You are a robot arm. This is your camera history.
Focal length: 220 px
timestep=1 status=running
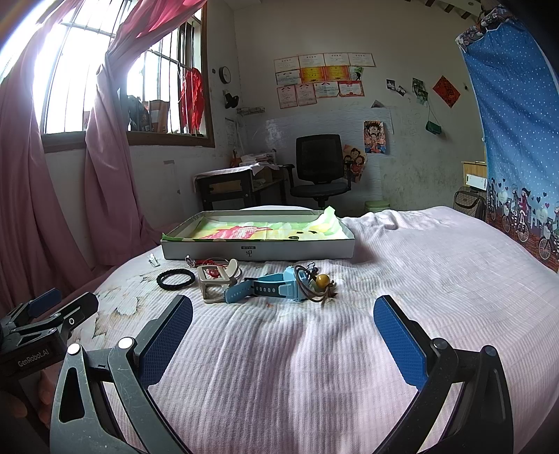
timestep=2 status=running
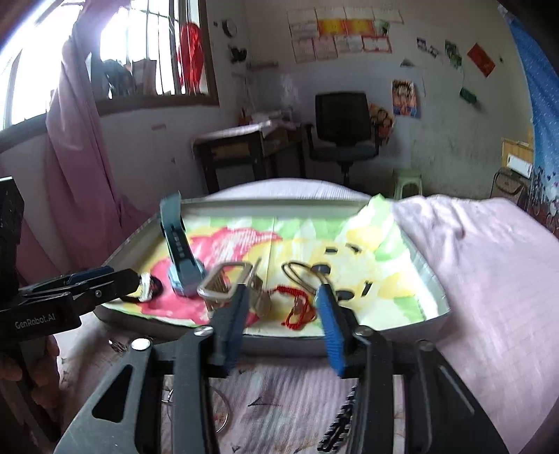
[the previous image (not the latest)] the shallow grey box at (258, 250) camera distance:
34.7 cm
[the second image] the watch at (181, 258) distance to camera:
19.0 cm
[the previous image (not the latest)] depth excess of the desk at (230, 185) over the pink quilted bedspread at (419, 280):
102.2 cm
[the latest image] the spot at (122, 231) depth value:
57.7 cm
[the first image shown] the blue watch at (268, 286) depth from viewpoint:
25.4 cm
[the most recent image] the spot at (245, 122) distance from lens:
146.4 cm
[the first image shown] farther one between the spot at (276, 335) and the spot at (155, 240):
the spot at (155, 240)
